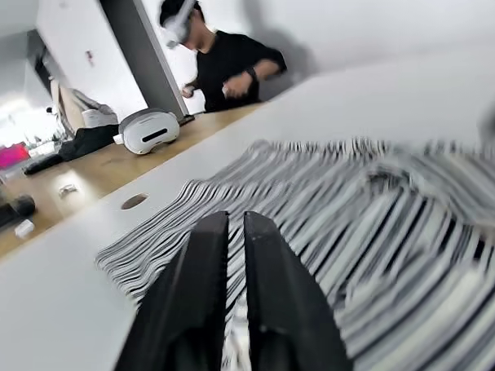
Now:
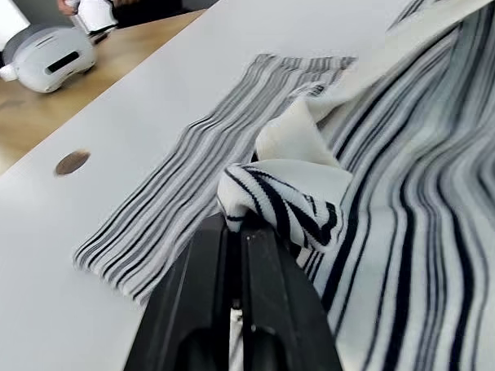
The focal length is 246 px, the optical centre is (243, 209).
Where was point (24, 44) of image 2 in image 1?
[133, 121]
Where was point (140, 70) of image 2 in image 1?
[204, 143]
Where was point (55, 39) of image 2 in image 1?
[153, 120]
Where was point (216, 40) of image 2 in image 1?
[263, 124]
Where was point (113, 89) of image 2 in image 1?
[181, 155]
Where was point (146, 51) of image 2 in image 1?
[214, 131]
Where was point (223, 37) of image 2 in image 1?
[270, 122]
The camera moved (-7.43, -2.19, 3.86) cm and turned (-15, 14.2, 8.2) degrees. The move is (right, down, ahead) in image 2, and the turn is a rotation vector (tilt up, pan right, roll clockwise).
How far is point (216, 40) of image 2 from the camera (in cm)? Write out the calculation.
Match in image 1: (263, 124)
Lens distortion: small
With the camera's turn undone = (263, 124) rotated by (15, -14.2, -8.2) degrees = (180, 42)
Parallax in x = 180 - 216 = -36 px
Pixels from centre = 180 - 243 = -63 px
Depth = (focal length * move right - pixels from centre * move ahead) / parallax = (246 * (-7.43) - (-63) * 3.86) / (-36) = (-1827.78 - (-243.18)) / (-36) = -1584.6 / (-36) = 44.0 cm
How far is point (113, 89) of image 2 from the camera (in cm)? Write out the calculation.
Match in image 1: (181, 155)
Lens distortion: small
With the camera's turn undone = (181, 155) rotated by (15, -14.2, -8.2) degrees = (85, 88)
Parallax in x = 85 - 113 = -28 px
Pixels from centre = 85 - 243 = -158 px
Depth = (focal length * move right - pixels from centre * move ahead) / parallax = (246 * (-7.43) - (-158) * 3.86) / (-28) = (-1827.78 - (-609.88)) / (-28) = -1217.9 / (-28) = 43.5 cm
